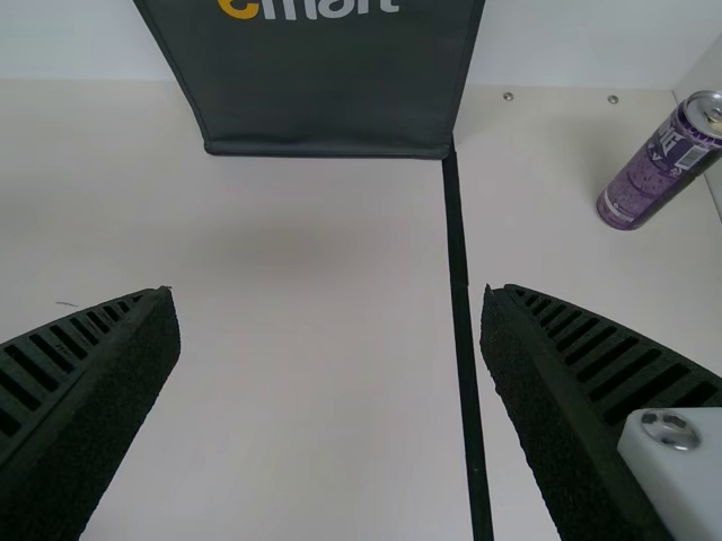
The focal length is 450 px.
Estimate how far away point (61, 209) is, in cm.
49.8
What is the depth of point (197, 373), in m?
0.423
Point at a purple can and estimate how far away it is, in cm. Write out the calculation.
Position in the image: (658, 166)
Edge pixels: (647, 141), (689, 183)
Apparent size = √((689 − 647)² + (183 − 141)²) = 59 px
Physical size ≈ 5.5 cm
Depth = focal length × physical size / apparent size = 450 × 5.5 / 59 = 41.9 cm
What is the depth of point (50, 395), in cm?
7.3
